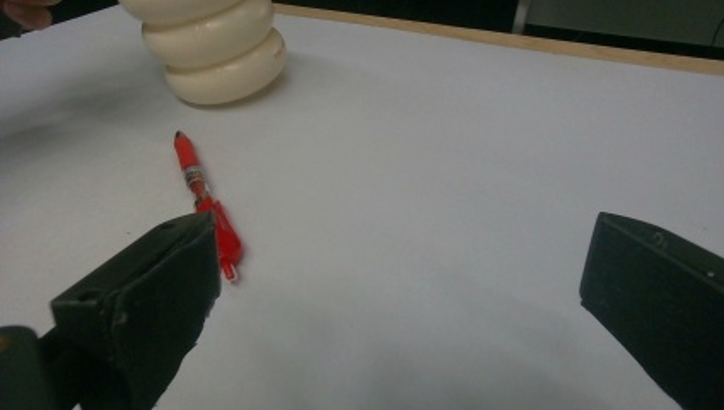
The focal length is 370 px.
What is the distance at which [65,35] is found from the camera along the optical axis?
46.0 cm

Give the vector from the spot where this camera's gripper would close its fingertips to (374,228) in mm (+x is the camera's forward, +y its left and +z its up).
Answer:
(86, 2, -6)

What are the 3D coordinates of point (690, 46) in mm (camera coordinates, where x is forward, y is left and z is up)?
(1293, -1152, 552)

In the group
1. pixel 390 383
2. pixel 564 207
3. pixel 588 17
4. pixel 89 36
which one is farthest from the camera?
pixel 588 17

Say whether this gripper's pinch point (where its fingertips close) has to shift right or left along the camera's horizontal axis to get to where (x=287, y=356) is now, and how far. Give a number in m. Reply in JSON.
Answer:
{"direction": "left", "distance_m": 0.038}

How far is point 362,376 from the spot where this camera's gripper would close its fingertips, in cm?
6.7

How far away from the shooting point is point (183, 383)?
14.3cm

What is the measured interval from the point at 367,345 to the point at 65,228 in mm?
184

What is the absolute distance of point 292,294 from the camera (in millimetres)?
170

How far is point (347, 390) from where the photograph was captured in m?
0.14

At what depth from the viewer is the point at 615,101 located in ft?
0.92

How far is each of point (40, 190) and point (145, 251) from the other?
237 mm

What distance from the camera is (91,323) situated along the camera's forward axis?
5.2cm

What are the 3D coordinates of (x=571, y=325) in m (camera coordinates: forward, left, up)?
(0.153, -0.087, -0.050)

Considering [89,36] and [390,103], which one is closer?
[390,103]

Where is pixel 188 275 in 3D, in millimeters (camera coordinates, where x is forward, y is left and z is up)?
(71, 33, -14)

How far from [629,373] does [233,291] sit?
0.17 meters

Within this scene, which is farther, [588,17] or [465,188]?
[588,17]

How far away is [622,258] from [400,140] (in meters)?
0.19

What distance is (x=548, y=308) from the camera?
0.522ft

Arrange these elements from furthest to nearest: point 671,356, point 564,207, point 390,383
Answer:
point 564,207 → point 390,383 → point 671,356

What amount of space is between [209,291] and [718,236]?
0.23 meters

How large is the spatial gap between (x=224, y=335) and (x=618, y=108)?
30.4 cm

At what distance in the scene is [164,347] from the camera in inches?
2.54

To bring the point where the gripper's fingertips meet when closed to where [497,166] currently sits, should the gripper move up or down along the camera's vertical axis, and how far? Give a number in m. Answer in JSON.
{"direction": "up", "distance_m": 0.030}

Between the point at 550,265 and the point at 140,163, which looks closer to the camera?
the point at 550,265

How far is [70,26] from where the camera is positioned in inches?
19.16
